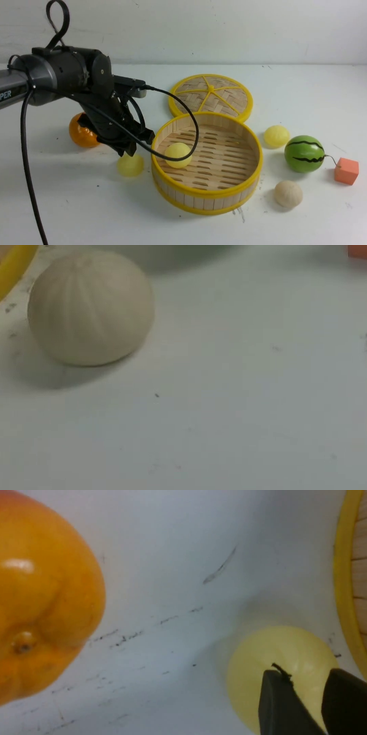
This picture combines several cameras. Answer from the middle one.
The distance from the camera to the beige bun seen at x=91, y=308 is 29.9 centimeters.
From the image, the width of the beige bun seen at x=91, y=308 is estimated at 5.1 centimeters.
